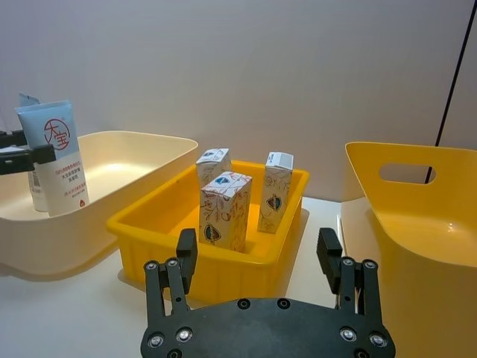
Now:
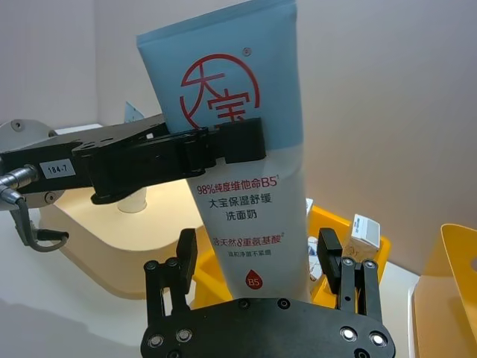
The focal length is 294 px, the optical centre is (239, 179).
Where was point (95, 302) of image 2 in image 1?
[11, 290]
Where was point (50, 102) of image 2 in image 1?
out of view
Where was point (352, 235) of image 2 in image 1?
[266, 164]
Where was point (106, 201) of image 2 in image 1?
moved
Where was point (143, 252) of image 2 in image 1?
[53, 217]
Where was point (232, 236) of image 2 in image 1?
moved
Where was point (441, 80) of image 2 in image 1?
[314, 19]
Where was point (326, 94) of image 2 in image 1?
[224, 55]
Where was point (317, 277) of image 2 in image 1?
[232, 196]
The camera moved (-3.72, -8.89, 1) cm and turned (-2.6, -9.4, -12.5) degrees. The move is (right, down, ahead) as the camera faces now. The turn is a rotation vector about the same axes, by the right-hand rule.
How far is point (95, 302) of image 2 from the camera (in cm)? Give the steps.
In image 1: (11, 290)
Lens distortion: small
With the camera's turn undone = (11, 290) rotated by (2.6, 9.4, 12.5) degrees = (67, 224)
Parallax in y = 224 − 302 = -78 px
Pixels from centre = 224 − 179 = 45 px
Depth = (focal length × move down − pixels from centre × move ahead) ÷ parallax = (294 × (-8.89) − 45 × 1) ÷ (-78) = (-2613.66 − 45) ÷ (-78) = -2658.66 ÷ (-78) = 34.1 cm
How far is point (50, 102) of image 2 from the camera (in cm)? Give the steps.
In image 1: out of view, so can't triangulate
Depth ≈ 73.2 cm
